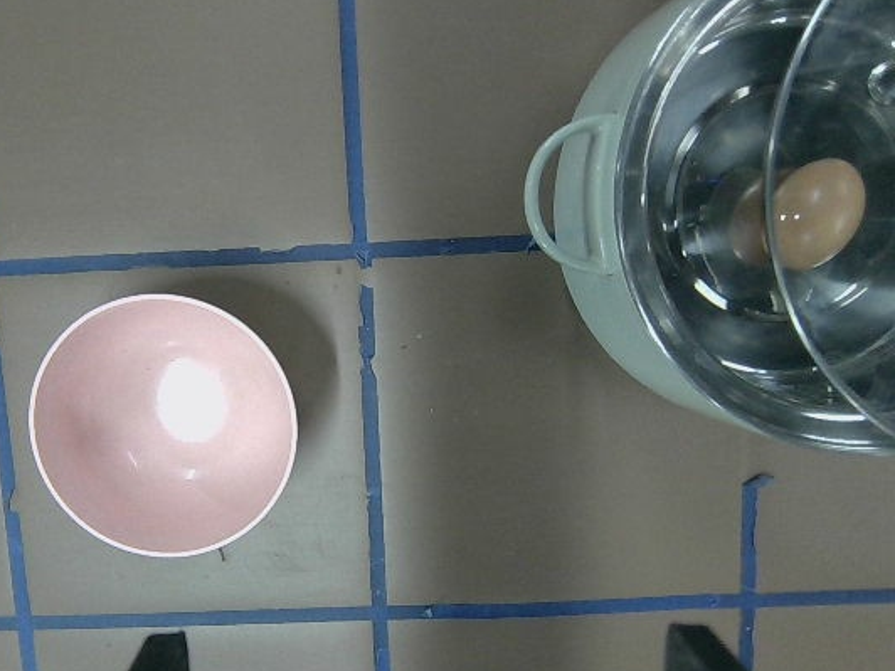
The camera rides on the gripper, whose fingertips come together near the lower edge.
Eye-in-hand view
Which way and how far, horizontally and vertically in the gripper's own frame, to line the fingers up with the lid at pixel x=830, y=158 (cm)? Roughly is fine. Move the gripper 22 cm right and 14 cm up.
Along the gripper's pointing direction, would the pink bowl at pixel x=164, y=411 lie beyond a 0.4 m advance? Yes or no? no
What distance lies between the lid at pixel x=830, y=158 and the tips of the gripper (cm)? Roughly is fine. About 37 cm straight-line.
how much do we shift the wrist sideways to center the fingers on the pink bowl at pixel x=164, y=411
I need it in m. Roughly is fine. It comes to 0.14 m left.
